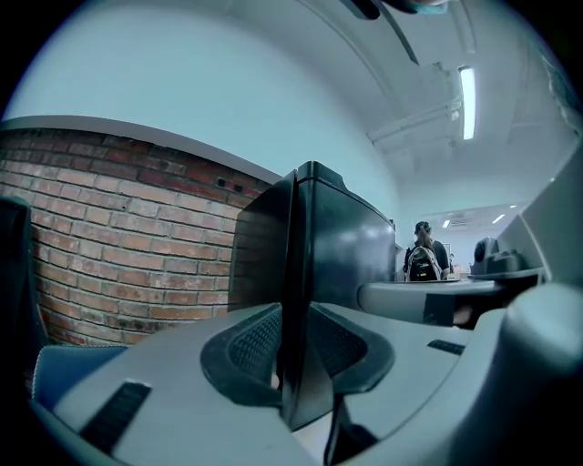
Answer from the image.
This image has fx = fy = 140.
(1) Is the fridge door at (296,265) farther from the camera than the point at (418,197)?
Solution: no
(2) Camera distance of the point at (330,204), in mm?
Solution: 186 mm
(3) I need to know if the point at (219,184) is closer than 860 mm to the camera.
Solution: yes
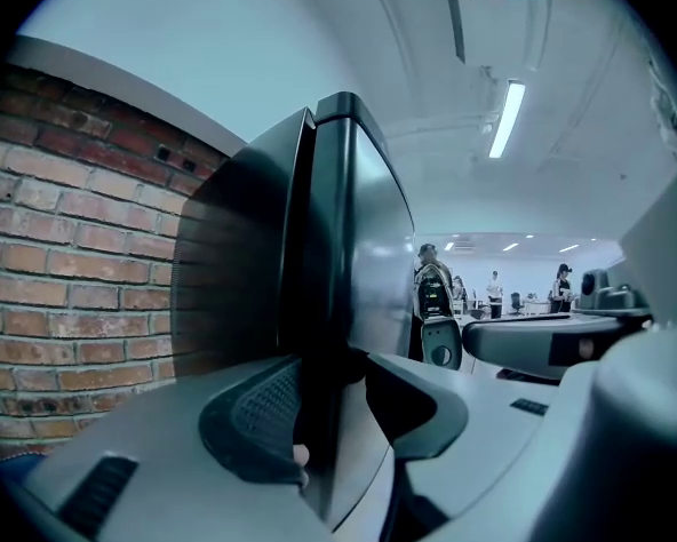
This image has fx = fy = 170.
(4) Is the point at (444,205) farther from the camera than the fridge door at (357,238)?
Solution: yes
(5) Camera distance of the point at (214,226), in mm?
Solution: 146 mm
(6) I need to know if the point at (257,240) is closer than 70 mm to the camera.
Solution: no
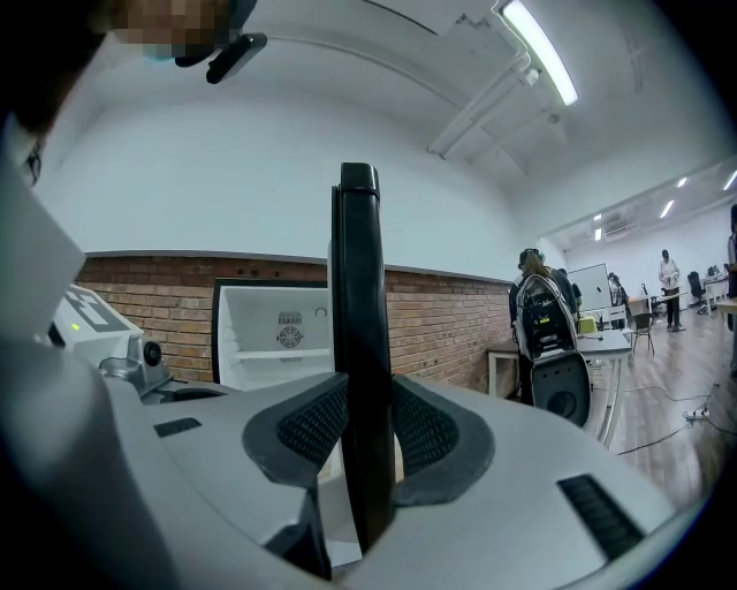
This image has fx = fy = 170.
(7) Is the brick wall at (449,323) farther from the camera than the point at (313,443)?
Solution: yes
(8) Camera distance of the black strip at (359,300), in mm?
Solution: 112 mm
(9) I need to know if the point at (211,284) is closer than 300 mm to the camera.
Solution: no
